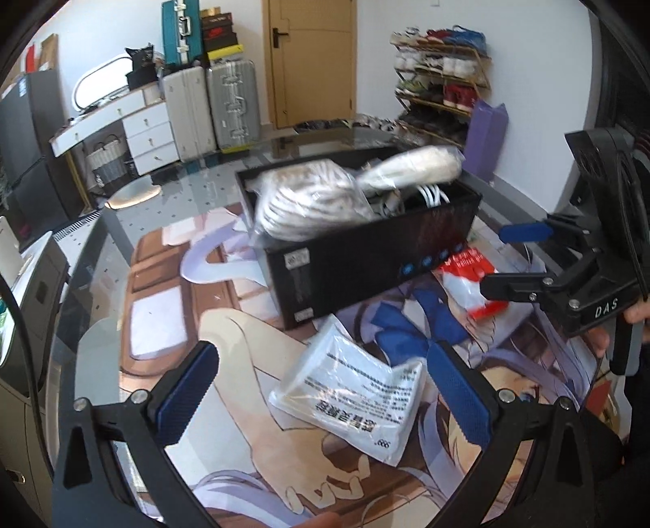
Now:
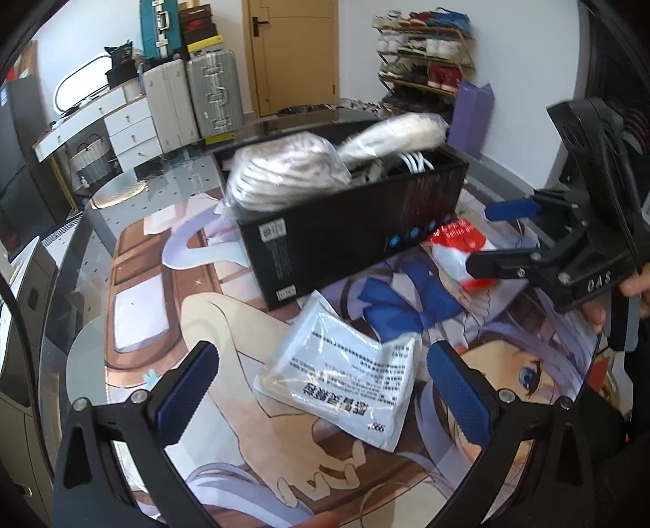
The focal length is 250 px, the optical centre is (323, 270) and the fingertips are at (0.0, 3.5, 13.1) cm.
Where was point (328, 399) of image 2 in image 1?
[339, 415]
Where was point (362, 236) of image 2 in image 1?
[379, 264]
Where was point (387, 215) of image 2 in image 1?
[403, 246]
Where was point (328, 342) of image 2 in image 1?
[342, 363]
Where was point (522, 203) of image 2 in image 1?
[535, 227]
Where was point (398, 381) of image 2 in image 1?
[404, 403]
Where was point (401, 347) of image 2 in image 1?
[409, 370]
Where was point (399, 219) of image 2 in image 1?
[414, 249]
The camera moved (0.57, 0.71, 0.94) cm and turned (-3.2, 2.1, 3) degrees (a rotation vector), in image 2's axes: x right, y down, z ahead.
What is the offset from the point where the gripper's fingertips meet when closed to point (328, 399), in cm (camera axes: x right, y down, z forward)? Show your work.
In image 1: (339, 415)
Lens distortion: too large to triangulate
Depth by eye ≈ 11.6 cm
Right of the camera ≈ 0.2 cm
Down from the camera ≈ 6.6 cm
Offset = (right, down, depth) − fingertips = (0.2, 6.6, 11.6) − (0.0, 3.5, 13.1) = (0.2, 3.1, -1.5) cm
Between the fingers? no
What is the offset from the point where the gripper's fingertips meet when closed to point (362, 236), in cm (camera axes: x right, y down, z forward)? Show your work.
In image 1: (379, 264)
Lens distortion: too large to triangulate
Depth by eye ≈ 15.6 cm
Right of the camera = (x − centre x) × depth / focal length = (362 − 323) × 15.6 / 250 = 2.4 cm
Down from the camera = (y − centre y) × depth / focal length = (236 − 270) × 15.6 / 250 = -2.1 cm
Offset = (right, down, depth) − fingertips = (2.4, -2.1, 15.6) − (0.0, 3.5, 13.1) = (2.4, -5.6, 2.5) cm
Between the fingers? no
